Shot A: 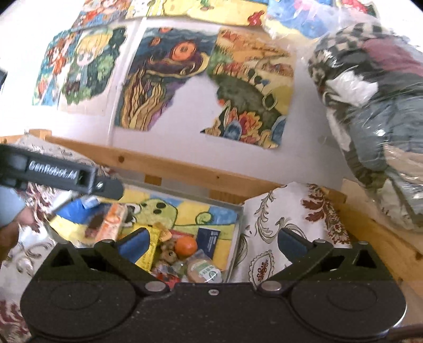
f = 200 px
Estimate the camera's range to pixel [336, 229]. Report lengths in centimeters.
32.1cm.
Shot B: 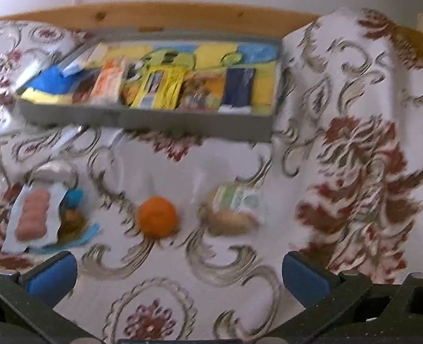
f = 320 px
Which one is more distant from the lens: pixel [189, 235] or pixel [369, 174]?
Pixel [189, 235].
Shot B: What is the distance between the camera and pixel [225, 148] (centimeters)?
33.4cm.
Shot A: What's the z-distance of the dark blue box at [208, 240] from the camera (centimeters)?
36.4cm.
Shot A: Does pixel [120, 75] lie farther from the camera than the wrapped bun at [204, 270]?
Yes.
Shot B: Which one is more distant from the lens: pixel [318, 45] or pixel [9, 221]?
Pixel [318, 45].
